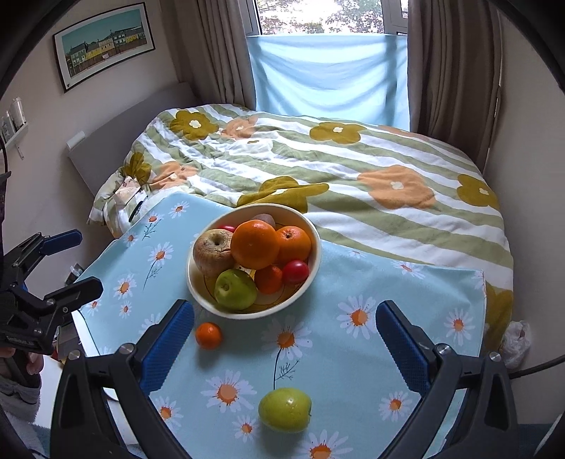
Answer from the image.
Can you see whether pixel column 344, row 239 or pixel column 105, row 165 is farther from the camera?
Pixel column 105, row 165 is deeper.
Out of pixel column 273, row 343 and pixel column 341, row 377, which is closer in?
It's pixel column 341, row 377.
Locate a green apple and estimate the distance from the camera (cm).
column 284, row 409, 16 centimeters
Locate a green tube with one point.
There isn't a green tube in this view.
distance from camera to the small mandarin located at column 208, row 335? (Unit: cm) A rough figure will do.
The small mandarin located at column 208, row 335 sits about 23 centimeters away.
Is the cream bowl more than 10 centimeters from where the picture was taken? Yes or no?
yes
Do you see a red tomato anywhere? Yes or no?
yes
